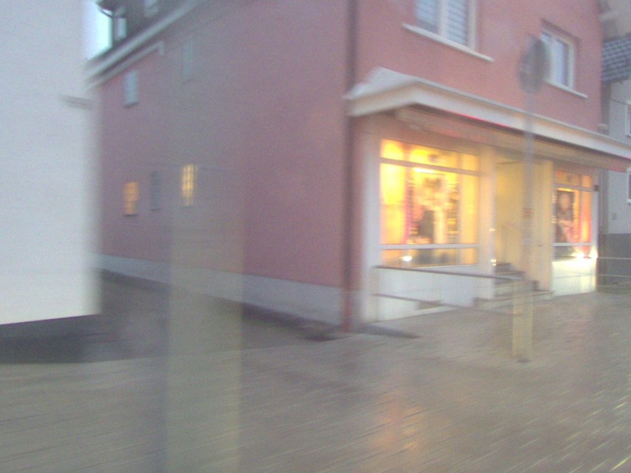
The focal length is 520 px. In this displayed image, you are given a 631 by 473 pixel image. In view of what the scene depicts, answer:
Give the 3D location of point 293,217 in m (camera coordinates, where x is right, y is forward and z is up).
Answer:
(-0.40, 9.61, 0.34)

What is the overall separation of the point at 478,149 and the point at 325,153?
3.16 metres

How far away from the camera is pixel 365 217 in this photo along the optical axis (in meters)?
8.19

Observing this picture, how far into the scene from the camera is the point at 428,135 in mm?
9014

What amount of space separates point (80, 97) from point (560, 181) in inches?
420

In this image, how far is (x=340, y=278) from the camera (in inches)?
340

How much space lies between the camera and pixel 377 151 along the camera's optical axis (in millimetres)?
8277

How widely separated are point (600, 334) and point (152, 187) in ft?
38.0

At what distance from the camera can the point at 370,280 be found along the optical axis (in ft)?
26.9

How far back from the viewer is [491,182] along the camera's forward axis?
32.7 ft

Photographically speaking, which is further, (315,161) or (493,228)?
(493,228)

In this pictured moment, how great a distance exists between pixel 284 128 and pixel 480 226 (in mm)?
4165

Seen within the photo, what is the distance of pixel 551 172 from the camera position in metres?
11.6

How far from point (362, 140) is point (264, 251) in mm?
3224

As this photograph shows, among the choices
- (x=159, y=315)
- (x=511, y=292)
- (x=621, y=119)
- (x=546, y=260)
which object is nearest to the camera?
(x=159, y=315)

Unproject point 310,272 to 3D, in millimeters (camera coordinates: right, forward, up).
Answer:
(-97, 9247, -607)

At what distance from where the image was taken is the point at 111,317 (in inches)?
339

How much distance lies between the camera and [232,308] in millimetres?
10425

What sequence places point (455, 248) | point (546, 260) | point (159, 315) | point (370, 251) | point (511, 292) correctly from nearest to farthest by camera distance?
point (370, 251), point (159, 315), point (455, 248), point (511, 292), point (546, 260)

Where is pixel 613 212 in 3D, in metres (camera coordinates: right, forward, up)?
(10.35, 18.27, 0.79)

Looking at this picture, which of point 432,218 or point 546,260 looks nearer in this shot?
point 432,218

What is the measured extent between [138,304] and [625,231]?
55.2 ft

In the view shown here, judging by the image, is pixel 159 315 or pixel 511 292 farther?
pixel 511 292
